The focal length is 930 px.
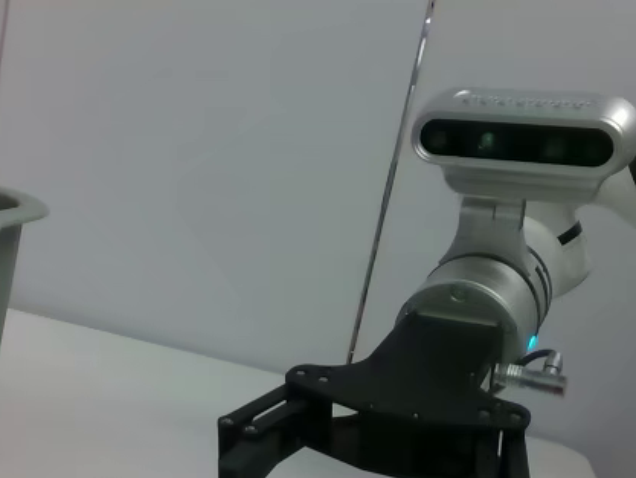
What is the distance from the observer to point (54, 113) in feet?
2.936

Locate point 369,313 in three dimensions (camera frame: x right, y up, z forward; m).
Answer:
(0.049, -0.071, 0.879)

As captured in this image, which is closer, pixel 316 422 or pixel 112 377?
pixel 316 422

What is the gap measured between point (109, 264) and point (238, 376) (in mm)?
177

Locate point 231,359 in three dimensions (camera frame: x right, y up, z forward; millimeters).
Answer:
(-85, -118, 898)

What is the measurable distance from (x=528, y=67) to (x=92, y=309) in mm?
468

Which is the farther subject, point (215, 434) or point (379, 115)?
point (379, 115)

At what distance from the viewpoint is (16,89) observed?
0.897 metres

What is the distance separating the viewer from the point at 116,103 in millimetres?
886

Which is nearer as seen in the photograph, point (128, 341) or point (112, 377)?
point (112, 377)

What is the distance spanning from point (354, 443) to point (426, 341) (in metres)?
0.060

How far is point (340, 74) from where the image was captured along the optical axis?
0.859 metres

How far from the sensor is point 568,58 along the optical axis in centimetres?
83.5

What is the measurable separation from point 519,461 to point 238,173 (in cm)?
58.7

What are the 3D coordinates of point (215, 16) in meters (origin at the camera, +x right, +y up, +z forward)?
(-0.095, 0.206, 0.867)

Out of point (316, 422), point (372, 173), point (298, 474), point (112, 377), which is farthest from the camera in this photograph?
point (372, 173)

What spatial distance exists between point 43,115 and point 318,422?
626 mm

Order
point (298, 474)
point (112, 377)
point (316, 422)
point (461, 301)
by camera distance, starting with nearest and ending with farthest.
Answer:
point (316, 422), point (461, 301), point (298, 474), point (112, 377)

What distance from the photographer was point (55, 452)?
1.947 ft

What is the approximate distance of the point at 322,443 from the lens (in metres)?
0.361

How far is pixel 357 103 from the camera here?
860mm

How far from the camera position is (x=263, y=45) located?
2.836 feet

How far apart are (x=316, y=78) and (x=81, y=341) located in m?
0.325
